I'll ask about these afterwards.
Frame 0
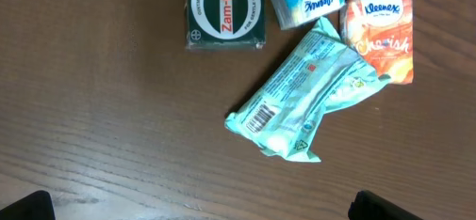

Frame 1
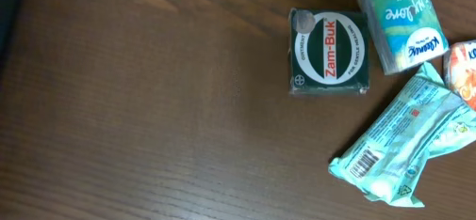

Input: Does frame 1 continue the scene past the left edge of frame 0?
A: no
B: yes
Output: B: yes
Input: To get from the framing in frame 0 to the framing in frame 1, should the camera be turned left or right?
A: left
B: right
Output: A: left
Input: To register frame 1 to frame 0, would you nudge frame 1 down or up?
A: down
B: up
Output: B: up
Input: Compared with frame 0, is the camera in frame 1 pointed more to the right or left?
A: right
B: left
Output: B: left
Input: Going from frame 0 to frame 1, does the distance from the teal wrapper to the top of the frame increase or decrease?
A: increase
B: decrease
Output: A: increase
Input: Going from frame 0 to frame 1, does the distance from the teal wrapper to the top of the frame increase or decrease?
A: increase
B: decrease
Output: A: increase
